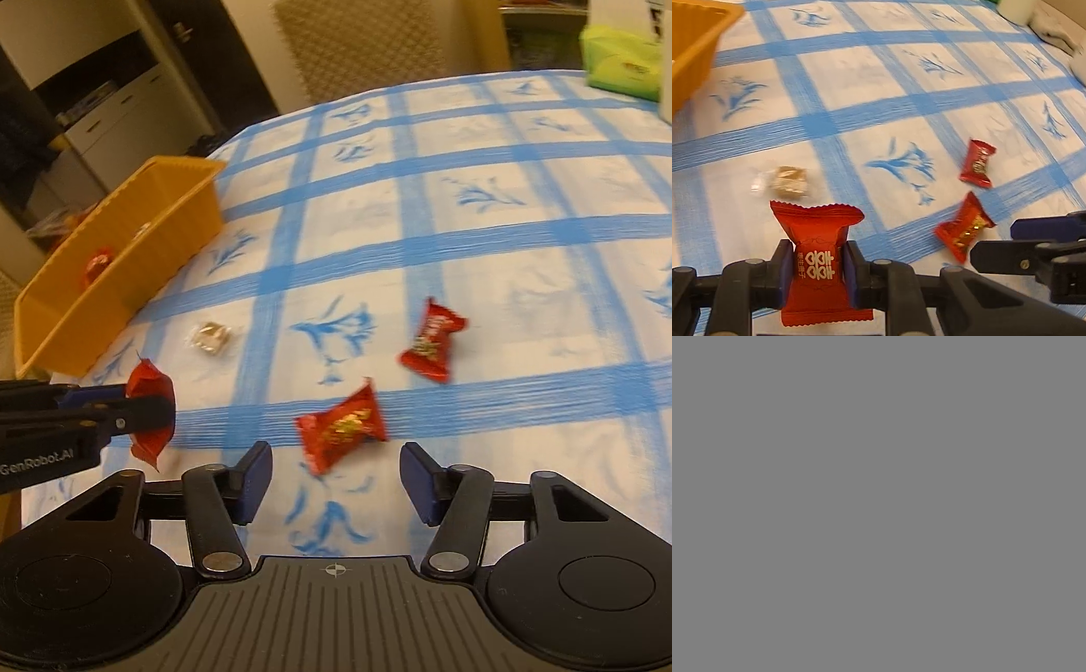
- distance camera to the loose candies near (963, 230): 22.4 centimetres.
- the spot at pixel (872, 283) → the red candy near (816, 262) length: 4.9 centimetres.
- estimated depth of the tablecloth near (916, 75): 34.7 centimetres.
